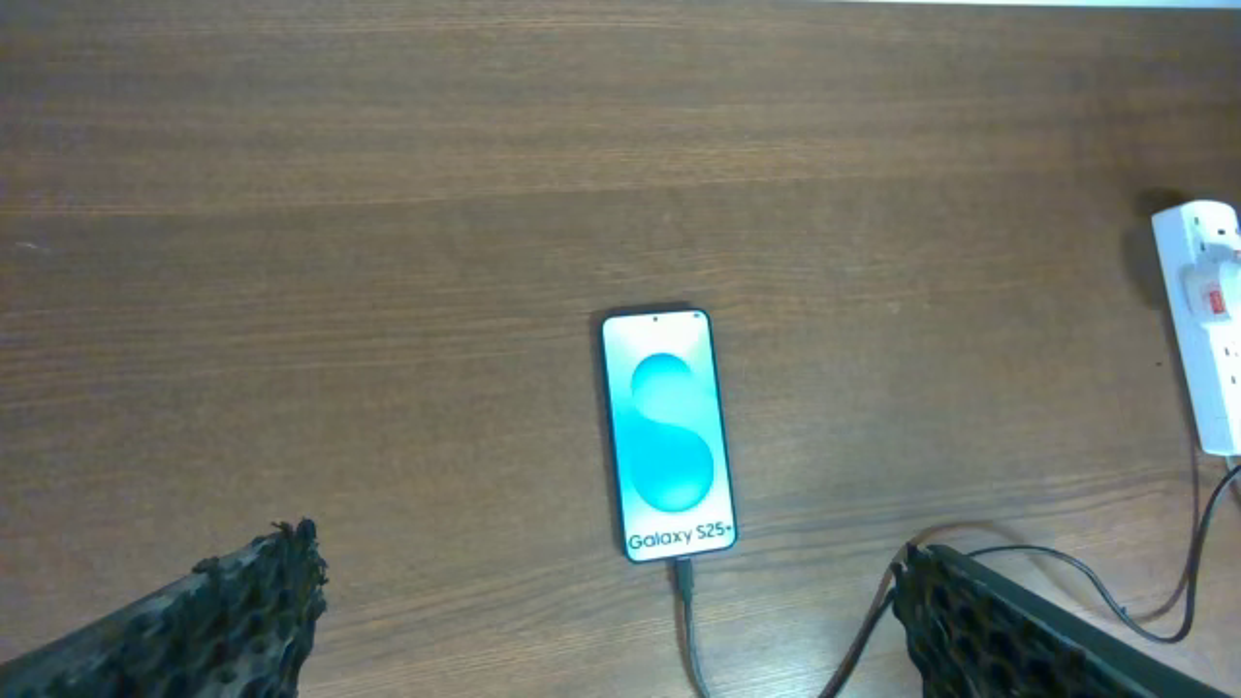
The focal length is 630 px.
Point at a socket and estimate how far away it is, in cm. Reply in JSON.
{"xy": [1195, 225], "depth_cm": 51.0}
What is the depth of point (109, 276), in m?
0.360
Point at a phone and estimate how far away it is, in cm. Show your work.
Position in the image: (666, 408)
Opposite edges: (654, 313), (682, 555)
Size in pixels = sqrt((682 - 654)^2 + (555 - 313)^2) = 244 px
Real size: about 15.7 cm
Distance from the camera = focal length * real size / size in pixels = 630 * 15.7 / 244 = 40.5 cm
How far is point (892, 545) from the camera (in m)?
0.440
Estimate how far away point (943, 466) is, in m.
0.457
